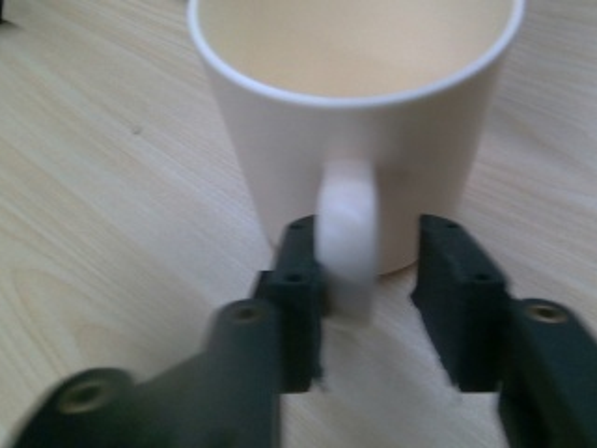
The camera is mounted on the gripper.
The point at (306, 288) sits 7.3 cm from the camera.
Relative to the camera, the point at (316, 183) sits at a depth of 9.6 cm.
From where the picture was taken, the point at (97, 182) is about 19.9 cm away.
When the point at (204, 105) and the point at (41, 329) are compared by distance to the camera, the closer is the point at (41, 329).
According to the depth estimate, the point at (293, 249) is 8.5 cm from the camera.
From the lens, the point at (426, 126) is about 8.2 cm away.
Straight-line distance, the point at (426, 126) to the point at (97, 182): 16.7 cm.
